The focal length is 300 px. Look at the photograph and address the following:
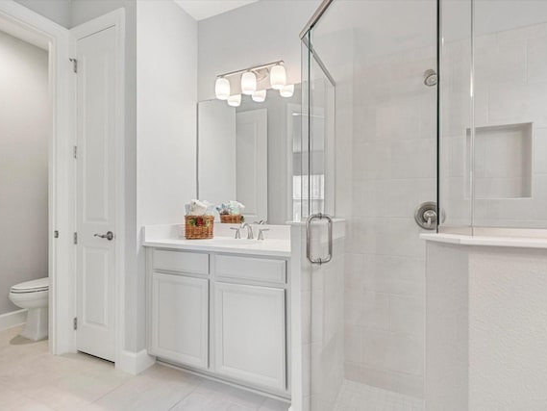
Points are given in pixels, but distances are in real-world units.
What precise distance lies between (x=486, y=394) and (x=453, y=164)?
2.20 ft

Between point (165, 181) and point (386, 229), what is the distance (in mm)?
1601

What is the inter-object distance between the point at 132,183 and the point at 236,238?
81 centimetres

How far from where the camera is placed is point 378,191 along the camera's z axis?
167cm

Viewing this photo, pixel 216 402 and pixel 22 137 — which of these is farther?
pixel 22 137

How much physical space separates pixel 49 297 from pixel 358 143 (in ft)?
8.06

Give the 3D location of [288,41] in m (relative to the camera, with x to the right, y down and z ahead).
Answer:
(0.12, -1.19, 2.19)

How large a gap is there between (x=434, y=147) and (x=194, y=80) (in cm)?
198

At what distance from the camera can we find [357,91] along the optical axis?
170 cm

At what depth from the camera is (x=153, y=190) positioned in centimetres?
217

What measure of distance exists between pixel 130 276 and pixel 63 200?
80cm

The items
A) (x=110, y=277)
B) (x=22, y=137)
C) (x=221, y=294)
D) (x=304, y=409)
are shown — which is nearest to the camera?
(x=304, y=409)

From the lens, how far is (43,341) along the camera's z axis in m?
2.47

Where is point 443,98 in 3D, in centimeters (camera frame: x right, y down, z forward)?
(59, -37, 101)

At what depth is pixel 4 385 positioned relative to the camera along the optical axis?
6.09 feet

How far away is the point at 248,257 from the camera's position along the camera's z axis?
1719 mm

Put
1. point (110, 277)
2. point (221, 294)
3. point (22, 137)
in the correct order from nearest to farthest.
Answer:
point (221, 294) → point (110, 277) → point (22, 137)

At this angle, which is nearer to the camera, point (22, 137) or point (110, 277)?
point (110, 277)

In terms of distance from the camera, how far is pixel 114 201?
2102mm

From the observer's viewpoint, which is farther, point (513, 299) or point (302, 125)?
point (302, 125)

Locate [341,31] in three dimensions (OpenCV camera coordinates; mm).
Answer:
(382, -968, 1656)

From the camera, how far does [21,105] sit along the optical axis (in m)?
2.89

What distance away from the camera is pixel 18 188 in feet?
9.38
